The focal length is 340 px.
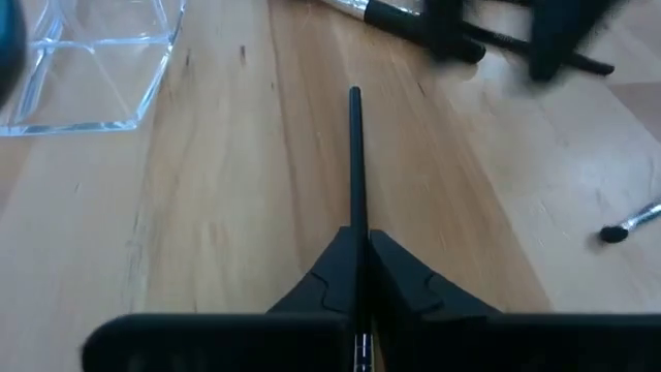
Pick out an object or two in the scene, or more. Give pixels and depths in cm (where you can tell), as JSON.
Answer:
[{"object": "slim dark brush", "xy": [354, 155], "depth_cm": 11.8}, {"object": "clear container", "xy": [84, 71]}]

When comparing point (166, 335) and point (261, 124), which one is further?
point (261, 124)

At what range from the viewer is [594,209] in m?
0.113

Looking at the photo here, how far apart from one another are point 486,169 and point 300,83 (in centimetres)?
8.0

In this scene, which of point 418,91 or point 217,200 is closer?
point 217,200

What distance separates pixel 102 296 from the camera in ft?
0.295

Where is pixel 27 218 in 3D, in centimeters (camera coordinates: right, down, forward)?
(-9.2, 0.9, 10.0)

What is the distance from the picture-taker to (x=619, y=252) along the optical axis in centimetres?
10.5

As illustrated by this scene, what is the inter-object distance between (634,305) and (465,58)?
0.367 ft

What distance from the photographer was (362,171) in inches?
4.56

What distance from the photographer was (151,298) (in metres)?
0.091

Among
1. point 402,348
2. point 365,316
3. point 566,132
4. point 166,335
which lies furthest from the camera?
point 566,132

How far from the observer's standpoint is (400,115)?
0.430 feet

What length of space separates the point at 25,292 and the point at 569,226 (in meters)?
0.162

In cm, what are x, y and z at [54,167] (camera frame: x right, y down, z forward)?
(-9.2, -0.7, 11.0)

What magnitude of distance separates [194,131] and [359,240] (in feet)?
0.237

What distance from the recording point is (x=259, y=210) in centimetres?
10.6

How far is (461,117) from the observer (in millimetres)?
132
